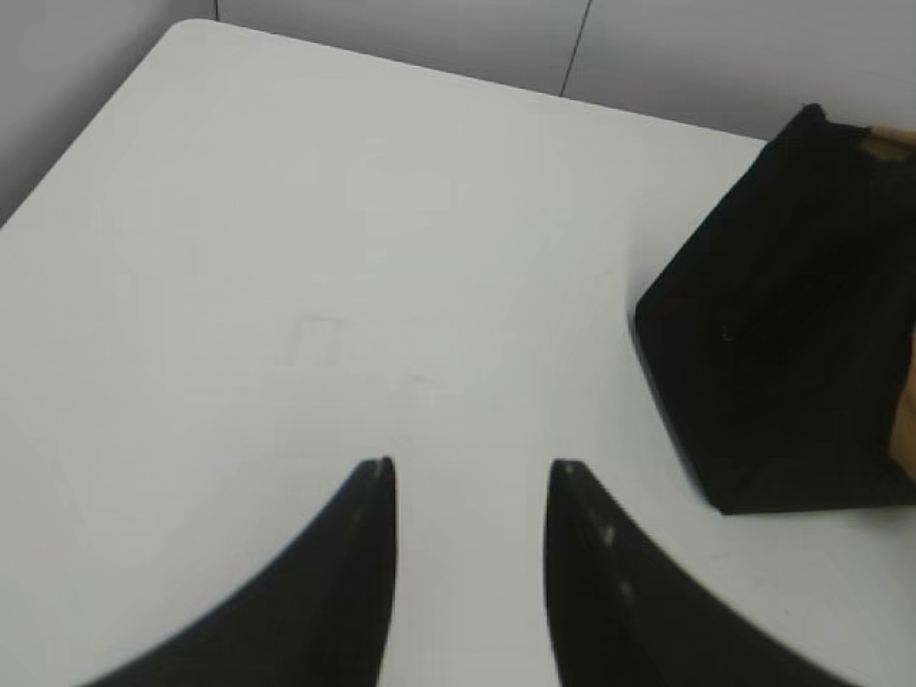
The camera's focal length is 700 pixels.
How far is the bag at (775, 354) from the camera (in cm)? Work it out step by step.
Real span ≈ 19.3 cm
Edge pixels: (775, 139), (775, 510)
Span in pixels = 510 - 139 = 371 px
Depth = focal length · real span / span in pixels = 700 · 19.3 / 371 = 36.4 cm
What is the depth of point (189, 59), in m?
0.566
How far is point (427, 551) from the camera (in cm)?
32.9
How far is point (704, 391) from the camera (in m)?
0.390
